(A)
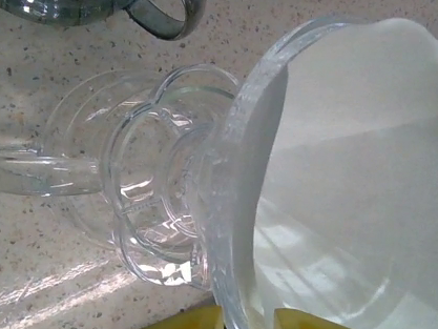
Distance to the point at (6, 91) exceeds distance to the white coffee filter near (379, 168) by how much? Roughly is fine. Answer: by 82 millimetres
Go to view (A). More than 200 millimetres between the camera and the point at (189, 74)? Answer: Yes
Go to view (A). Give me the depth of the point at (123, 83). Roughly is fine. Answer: About 255 millimetres.
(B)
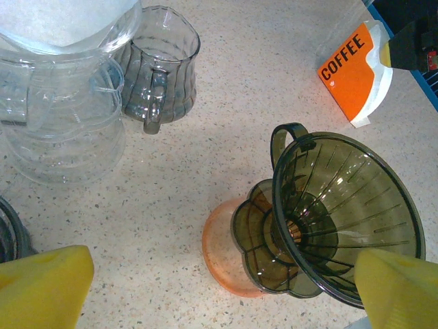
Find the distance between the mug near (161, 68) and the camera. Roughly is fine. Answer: The mug near (161, 68) sits about 258 millimetres away.
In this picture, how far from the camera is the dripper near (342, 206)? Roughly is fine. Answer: I'd estimate 202 millimetres.
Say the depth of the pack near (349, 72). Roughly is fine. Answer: Maybe 440 millimetres.
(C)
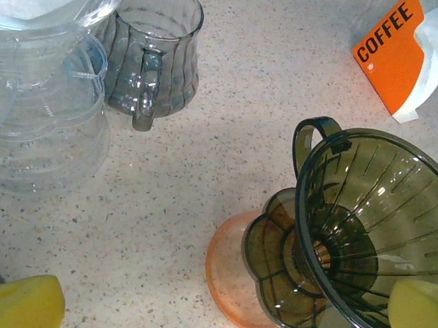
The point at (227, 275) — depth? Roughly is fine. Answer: That's 281 millimetres.
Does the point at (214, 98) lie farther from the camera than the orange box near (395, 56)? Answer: No
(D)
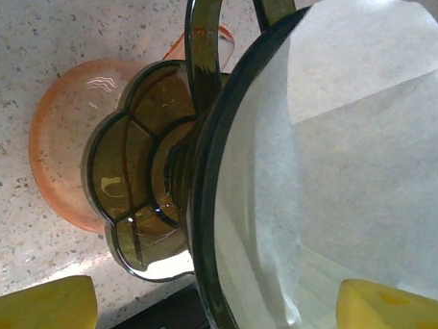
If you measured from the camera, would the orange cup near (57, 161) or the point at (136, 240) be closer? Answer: The point at (136, 240) is nearer.
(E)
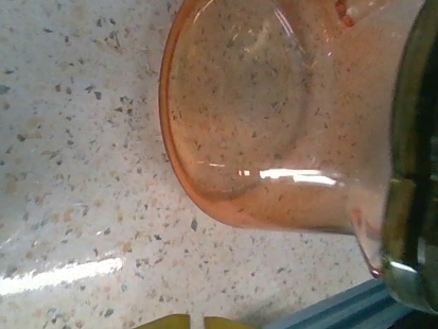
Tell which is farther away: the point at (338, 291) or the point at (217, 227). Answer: The point at (338, 291), by depth.
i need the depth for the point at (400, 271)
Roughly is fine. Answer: I'd estimate 89 millimetres.
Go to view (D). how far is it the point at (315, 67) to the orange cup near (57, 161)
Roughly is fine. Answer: roughly 168 millimetres
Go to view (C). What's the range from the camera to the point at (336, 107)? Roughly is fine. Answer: Maybe 428 millimetres.
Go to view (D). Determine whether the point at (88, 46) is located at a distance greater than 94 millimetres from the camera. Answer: Yes
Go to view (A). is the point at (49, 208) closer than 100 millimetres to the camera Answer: No
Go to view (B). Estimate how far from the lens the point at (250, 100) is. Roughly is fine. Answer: 403 millimetres, roughly.
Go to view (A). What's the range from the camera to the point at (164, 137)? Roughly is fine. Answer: It's about 268 millimetres away.
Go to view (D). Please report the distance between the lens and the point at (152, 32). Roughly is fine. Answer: About 247 millimetres.
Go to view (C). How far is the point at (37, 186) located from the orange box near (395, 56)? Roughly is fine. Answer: Roughly 441 millimetres.
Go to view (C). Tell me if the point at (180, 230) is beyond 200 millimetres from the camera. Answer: Yes
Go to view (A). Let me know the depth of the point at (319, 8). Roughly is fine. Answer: Somewhere near 330 millimetres.
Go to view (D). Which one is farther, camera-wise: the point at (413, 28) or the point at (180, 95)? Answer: Probably the point at (180, 95).
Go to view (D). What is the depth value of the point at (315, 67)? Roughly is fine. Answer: Depth: 92 millimetres.
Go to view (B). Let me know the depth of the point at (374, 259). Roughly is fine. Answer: The depth is 82 millimetres.
